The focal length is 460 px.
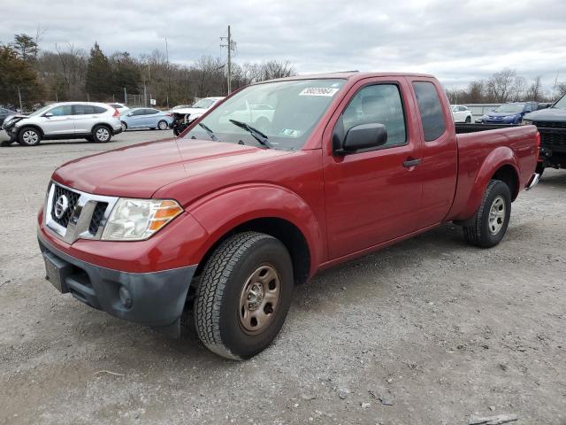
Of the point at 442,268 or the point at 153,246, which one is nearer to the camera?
the point at 153,246

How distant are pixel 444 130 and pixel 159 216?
9.48 ft

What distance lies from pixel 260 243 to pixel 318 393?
0.91m

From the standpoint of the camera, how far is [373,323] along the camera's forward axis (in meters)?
3.36

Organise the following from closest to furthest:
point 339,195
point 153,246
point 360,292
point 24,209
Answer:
point 153,246 → point 339,195 → point 360,292 → point 24,209

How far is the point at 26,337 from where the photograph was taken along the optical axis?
3.16 m

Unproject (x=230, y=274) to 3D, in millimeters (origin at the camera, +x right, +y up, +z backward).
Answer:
(-295, -350, -2576)

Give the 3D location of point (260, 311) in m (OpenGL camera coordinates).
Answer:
(-0.14, -0.62, -2.88)

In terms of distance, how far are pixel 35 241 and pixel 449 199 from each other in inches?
176

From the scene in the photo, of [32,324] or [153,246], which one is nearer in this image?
[153,246]

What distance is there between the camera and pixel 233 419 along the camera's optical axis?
2.38 m

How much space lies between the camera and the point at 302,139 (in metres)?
3.18

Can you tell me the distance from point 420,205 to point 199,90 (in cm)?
6476

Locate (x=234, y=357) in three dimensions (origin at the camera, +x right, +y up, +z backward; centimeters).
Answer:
(-29, -88, -278)

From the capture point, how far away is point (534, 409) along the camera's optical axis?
8.03 ft

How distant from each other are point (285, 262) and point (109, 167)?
49.3 inches

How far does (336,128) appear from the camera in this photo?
10.6ft

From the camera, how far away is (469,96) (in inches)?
2511

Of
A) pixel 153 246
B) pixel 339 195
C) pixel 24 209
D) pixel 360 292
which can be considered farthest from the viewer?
pixel 24 209

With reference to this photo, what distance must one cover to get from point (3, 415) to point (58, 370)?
423 millimetres

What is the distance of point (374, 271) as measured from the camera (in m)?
4.37

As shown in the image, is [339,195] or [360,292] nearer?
[339,195]

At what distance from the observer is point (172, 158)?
3.01 meters
